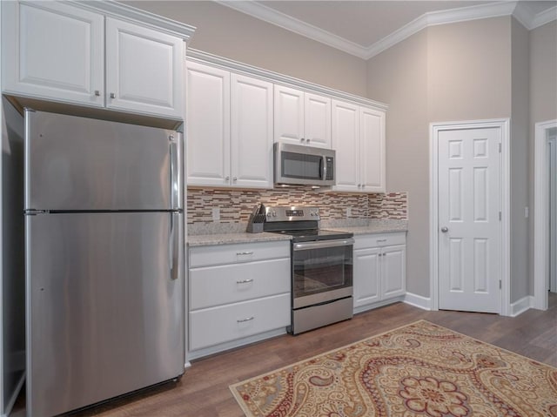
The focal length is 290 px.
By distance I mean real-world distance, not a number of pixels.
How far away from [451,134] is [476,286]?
1.67m

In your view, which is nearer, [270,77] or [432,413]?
[432,413]

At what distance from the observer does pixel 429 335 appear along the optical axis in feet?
8.50

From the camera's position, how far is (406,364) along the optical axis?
2.12 metres

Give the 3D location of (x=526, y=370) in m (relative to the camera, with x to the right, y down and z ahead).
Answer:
(1.72, 1.12, 2.03)

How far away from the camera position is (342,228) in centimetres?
370

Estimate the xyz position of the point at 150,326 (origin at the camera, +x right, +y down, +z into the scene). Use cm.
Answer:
(-79, 72, 179)

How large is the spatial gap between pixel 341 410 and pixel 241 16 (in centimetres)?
354

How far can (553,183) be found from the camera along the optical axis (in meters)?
3.72

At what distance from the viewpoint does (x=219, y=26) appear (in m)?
2.95

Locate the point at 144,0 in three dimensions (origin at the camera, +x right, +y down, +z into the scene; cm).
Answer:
(-121, -187, 264)

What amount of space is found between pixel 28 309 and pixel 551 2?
5086 mm

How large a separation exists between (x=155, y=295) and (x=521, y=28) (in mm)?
4420

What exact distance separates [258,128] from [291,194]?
35.8 inches

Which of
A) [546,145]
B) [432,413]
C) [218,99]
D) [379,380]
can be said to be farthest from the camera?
[546,145]

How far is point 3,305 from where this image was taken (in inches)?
61.9

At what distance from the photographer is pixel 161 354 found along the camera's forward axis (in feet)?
6.03

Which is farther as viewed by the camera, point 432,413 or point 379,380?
point 379,380

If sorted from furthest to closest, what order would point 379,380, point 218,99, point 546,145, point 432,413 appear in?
point 546,145
point 218,99
point 379,380
point 432,413

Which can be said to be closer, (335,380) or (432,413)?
(432,413)

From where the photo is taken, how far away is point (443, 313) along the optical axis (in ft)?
10.3

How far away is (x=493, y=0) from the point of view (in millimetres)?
2943

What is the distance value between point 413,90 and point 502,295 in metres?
2.44
